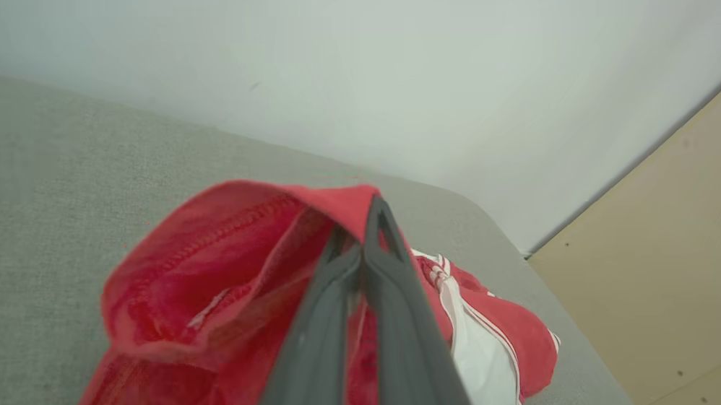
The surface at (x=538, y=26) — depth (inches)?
25.4 in.
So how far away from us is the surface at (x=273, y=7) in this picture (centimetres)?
Somewhere near 45.9 cm.
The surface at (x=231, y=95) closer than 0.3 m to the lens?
no
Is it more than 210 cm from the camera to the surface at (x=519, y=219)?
no
